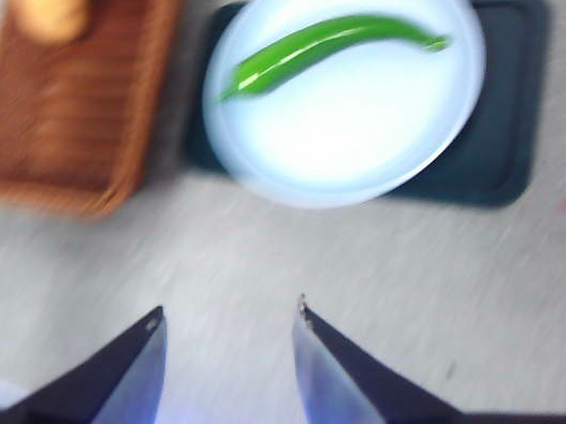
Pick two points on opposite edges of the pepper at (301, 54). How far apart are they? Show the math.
Actual span ≈ 14.0 cm
Edge pixels: (234, 71), (417, 27)
Span in pixels = √((417 − 234)² + (71 − 27)²) = 188 px
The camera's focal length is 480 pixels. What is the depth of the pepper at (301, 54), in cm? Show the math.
Distance from the camera = focal length × actual span ÷ span in pixels = 480 × 14.0 ÷ 188 = 35.7 cm
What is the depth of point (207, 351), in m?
0.390
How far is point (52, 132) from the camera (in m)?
0.484
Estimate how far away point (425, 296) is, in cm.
33.8
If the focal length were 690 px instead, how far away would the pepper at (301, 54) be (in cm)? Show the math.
Distance from the camera = focal length × actual span ÷ span in pixels = 690 × 14.0 ÷ 188 = 51.4 cm
